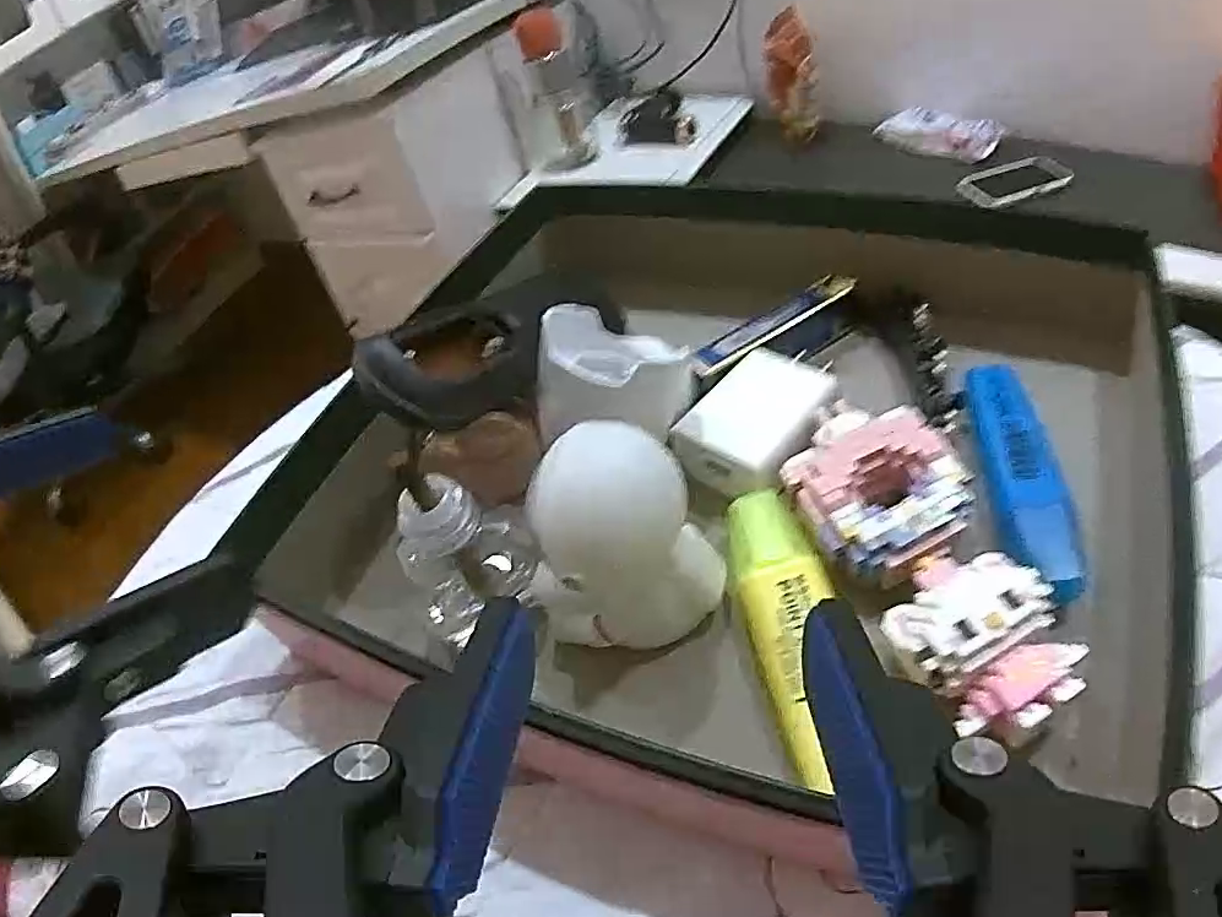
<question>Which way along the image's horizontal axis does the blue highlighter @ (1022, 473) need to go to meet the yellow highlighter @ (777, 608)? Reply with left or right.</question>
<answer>left</answer>
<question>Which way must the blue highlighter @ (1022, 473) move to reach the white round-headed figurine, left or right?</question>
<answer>left</answer>
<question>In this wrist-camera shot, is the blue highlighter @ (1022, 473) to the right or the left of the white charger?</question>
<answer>right</answer>
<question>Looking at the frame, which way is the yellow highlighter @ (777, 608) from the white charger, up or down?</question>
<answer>down</answer>
